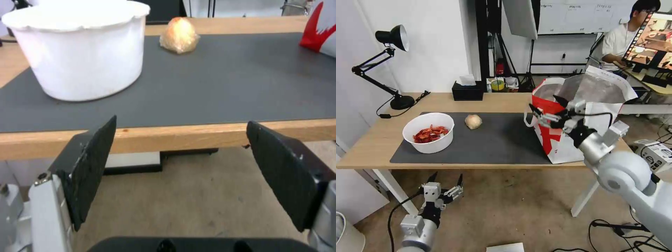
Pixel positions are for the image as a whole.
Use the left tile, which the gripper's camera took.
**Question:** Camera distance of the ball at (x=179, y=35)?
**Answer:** About 16.4 in.

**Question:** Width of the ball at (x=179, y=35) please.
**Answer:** Probably around 3.2 in.

